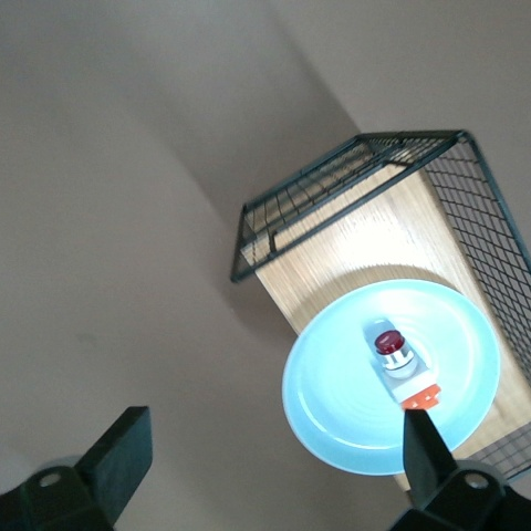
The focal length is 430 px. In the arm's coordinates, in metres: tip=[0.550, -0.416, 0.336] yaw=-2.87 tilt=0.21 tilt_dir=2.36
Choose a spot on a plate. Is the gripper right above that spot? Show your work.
Plate: at (343, 415)
Spot straight below the gripper: (265, 286)
Gap right in the image: about 0.063 m
Gap up in the image: about -0.123 m
Image right, in the arm's axes = (cos(yaw), sin(yaw)) = (cos(-2.87), sin(-2.87)) = (-0.963, -0.268)
Image up, in the arm's axes = (-sin(yaw), cos(yaw)) = (0.268, -0.963)
Move = gap right * image right + gap up * image up = 0.063 * (-0.963, -0.268) + (-0.123) * (0.268, -0.963) = (-0.094, 0.102) m
Target = tip + move = (0.550, -0.416) + (-0.094, 0.102) = (0.456, -0.314) m
Distance to move = sqrt((-0.094)^2 + 0.102^2) = 0.139 m
Lined up (within 0.02 m)? 0.139 >= 0.02, so no
